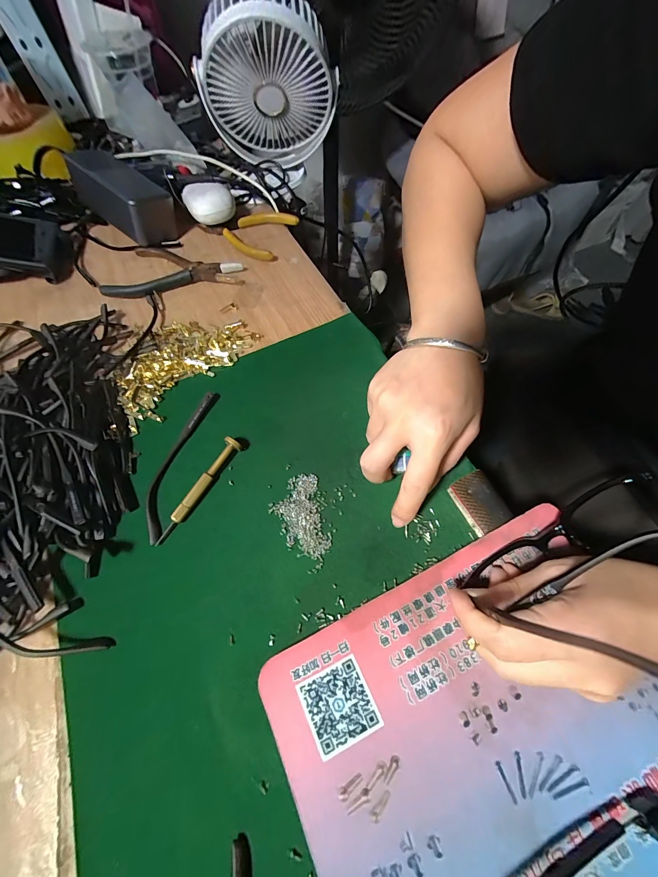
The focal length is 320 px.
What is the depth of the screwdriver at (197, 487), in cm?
24.9
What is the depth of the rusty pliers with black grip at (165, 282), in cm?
36.7
